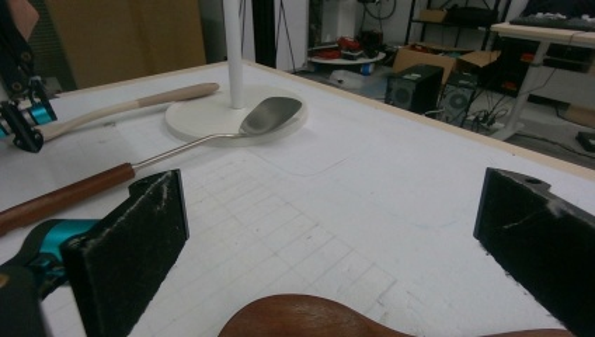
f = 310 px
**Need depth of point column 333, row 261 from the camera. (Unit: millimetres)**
229

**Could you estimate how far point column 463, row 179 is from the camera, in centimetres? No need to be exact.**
32

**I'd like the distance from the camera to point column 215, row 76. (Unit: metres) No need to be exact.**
0.64

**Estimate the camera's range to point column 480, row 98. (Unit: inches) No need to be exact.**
92

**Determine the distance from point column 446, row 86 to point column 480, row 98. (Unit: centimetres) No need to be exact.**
100

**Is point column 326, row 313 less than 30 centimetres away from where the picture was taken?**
yes

